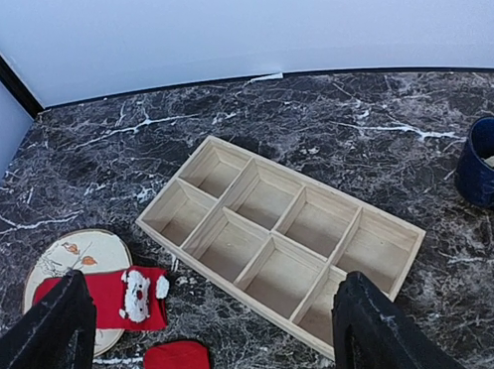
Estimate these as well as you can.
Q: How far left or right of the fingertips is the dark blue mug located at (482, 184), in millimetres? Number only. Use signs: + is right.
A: 316
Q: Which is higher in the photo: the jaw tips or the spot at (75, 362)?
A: the jaw tips
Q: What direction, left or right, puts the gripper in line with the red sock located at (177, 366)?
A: left
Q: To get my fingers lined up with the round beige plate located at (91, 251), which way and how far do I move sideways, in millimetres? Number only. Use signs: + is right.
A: -177
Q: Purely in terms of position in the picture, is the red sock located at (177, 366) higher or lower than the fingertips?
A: lower
